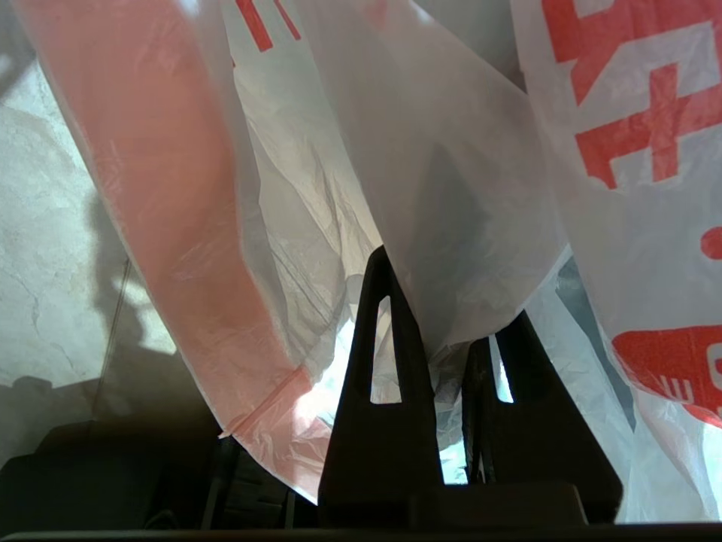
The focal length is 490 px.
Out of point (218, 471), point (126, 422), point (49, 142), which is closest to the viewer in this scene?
point (49, 142)

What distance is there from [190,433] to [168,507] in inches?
4.70

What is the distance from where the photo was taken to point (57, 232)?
0.401 meters

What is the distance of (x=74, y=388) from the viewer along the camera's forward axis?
507mm

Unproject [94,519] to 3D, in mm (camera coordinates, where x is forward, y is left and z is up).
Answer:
(409, 220, -205)

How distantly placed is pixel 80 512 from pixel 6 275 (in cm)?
20.9

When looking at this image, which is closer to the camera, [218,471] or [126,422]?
[218,471]

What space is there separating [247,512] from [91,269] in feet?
0.811

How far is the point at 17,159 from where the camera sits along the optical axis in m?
0.365

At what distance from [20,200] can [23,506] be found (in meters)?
0.263

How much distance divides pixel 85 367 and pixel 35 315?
2.79 inches

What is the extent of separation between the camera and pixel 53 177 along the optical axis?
0.374 metres

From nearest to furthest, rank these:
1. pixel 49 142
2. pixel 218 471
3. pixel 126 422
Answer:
1. pixel 49 142
2. pixel 218 471
3. pixel 126 422

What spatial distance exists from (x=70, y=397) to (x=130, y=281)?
0.573 ft

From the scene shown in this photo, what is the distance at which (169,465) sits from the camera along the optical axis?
0.484 meters

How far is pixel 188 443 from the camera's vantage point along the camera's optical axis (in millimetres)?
547

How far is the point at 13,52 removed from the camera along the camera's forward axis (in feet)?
1.056

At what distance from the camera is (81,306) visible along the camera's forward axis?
1.467 ft

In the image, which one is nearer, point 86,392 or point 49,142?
point 49,142

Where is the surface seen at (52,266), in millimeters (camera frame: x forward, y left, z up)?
(421, 258, 4)

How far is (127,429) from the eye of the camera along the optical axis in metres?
0.545

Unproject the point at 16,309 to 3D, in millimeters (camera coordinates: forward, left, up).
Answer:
(447, 306, -34)
